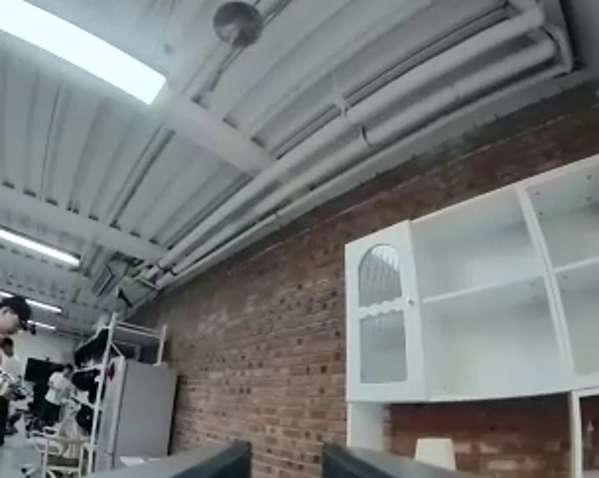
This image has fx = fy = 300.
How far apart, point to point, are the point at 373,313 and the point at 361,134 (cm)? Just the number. 100.6
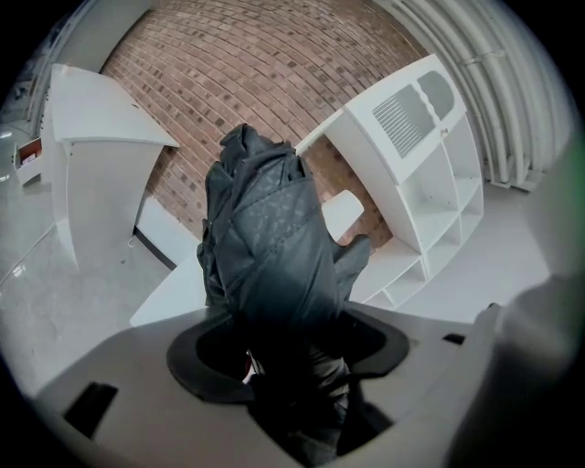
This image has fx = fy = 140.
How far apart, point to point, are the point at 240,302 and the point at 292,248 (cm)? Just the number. 5.0
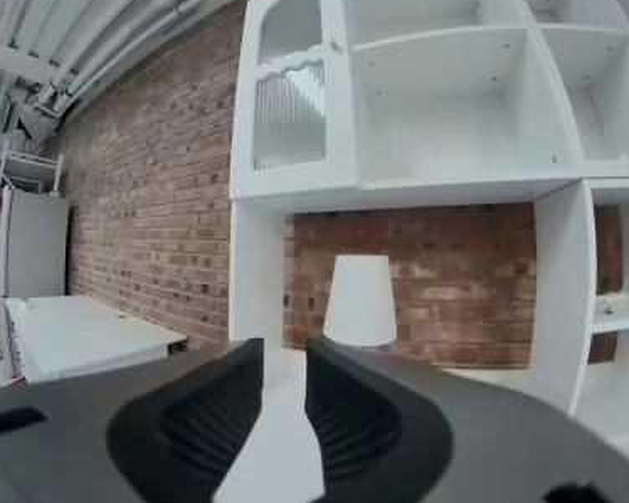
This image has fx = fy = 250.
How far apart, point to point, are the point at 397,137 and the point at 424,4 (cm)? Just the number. 46.3
